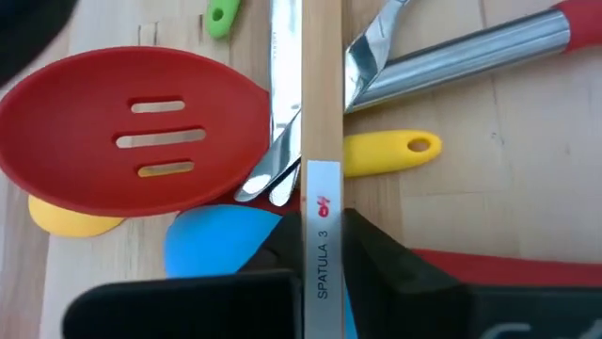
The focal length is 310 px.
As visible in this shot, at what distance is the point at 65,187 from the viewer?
103 millimetres

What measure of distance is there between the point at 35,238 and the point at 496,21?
0.805 feet

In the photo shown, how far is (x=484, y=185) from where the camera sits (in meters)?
0.124

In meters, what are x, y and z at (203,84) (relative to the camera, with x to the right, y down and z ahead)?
(-0.043, -0.038, 0.132)

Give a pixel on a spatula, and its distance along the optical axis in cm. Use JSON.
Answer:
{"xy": [321, 140], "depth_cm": 10.9}

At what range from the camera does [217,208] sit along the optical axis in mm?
121

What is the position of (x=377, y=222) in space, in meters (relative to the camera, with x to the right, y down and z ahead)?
(0.031, 0.021, 0.128)

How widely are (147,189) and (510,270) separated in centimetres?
13.7

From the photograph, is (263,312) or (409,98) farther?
(409,98)

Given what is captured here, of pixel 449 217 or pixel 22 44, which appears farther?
pixel 22 44

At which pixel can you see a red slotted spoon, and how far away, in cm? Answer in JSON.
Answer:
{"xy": [132, 132], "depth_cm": 12.5}

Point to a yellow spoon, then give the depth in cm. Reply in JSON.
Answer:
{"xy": [389, 153], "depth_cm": 12.2}

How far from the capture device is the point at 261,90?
0.133 metres

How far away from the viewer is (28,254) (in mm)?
152

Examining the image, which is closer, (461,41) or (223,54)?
(461,41)

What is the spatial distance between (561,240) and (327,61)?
11.3 centimetres

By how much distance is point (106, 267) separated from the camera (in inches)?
5.67

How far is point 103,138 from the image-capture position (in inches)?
4.69

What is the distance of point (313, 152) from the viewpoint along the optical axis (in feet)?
0.355

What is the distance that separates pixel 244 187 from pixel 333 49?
0.063 m
